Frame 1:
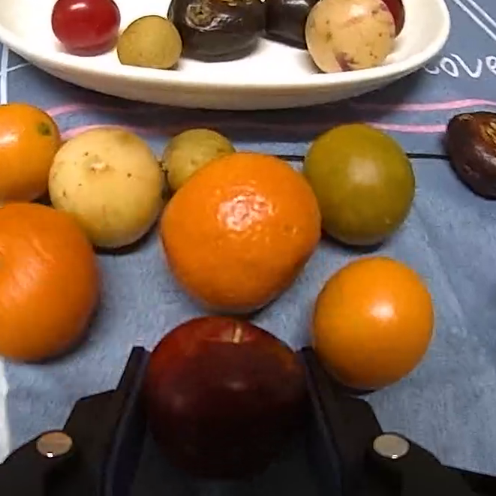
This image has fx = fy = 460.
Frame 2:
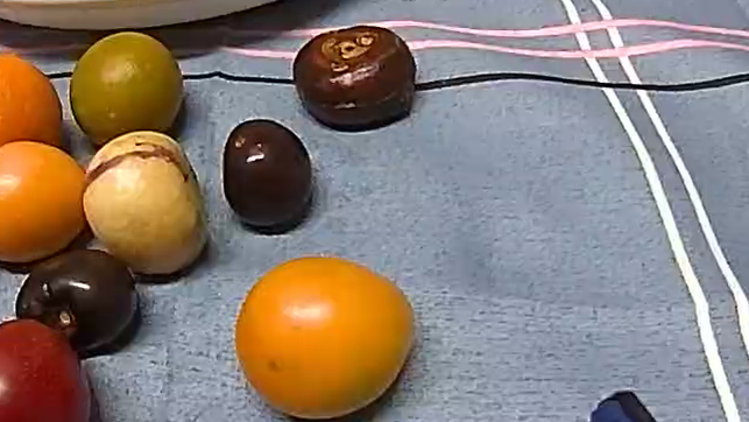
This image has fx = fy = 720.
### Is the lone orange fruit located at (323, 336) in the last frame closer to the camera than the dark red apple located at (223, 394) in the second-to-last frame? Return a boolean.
false

